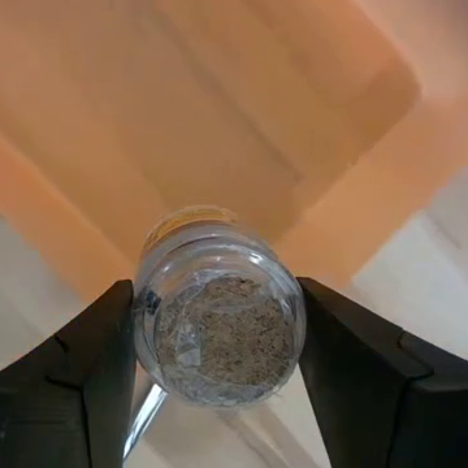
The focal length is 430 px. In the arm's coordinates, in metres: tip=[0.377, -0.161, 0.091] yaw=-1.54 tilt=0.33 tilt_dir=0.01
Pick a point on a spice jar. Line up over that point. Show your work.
Spice jar: at (221, 324)
Spot straight below the gripper: (223, 301)
Gap right in the picture ≈ -0.003 m
Gap up in the picture ≈ -0.001 m
Picture right, in the arm's axes = (cos(yaw), sin(yaw)) = (cos(-1.54), sin(-1.54)) = (0.031, -1.000)
Picture up, in the arm's axes = (-sin(yaw), cos(yaw)) = (1.000, 0.031)
Move = gap right · picture right + gap up · picture up = -0.003 · (0.031, -1.000) + (-0.001) · (1.000, 0.031) = (-0.001, 0.003) m
Target = tip + move = (0.377, -0.161) + (-0.001, 0.003) = (0.376, -0.158) m
Length of the move = √((-0.001)² + 0.003²) = 0.003 m
Lined up already (within 0.02 m)? 0.003 < 0.02, so yes
